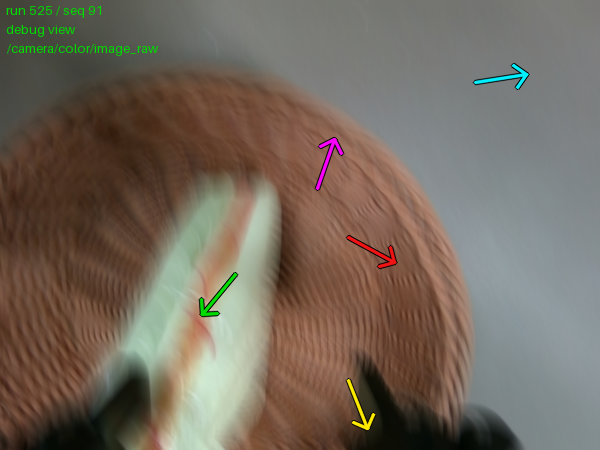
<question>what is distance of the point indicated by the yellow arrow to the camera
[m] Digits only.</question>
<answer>0.119</answer>
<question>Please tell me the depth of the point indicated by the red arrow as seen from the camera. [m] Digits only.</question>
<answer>0.212</answer>
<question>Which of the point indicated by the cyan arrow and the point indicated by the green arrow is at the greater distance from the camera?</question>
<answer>point indicated by the cyan arrow</answer>
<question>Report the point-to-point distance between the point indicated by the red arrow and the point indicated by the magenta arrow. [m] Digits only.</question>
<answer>0.082</answer>
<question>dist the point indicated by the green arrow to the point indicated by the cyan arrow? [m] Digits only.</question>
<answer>0.228</answer>
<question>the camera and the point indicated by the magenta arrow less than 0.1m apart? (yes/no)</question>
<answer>no</answer>
